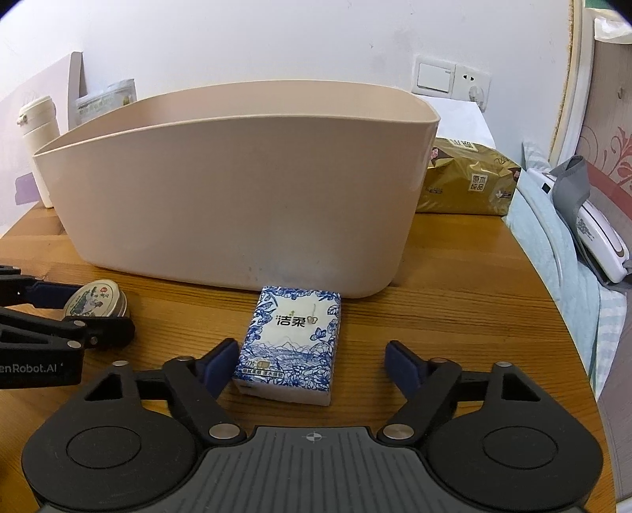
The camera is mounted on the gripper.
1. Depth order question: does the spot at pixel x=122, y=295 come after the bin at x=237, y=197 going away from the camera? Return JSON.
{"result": true}
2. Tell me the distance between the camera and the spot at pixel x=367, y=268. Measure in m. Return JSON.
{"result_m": 0.164}
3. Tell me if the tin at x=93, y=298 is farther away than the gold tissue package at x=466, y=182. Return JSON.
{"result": false}
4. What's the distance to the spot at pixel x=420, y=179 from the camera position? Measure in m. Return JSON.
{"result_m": 0.134}
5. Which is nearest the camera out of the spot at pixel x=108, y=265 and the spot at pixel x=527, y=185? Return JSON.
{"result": "spot at pixel x=108, y=265"}
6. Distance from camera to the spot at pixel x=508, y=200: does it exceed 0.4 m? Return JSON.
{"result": false}
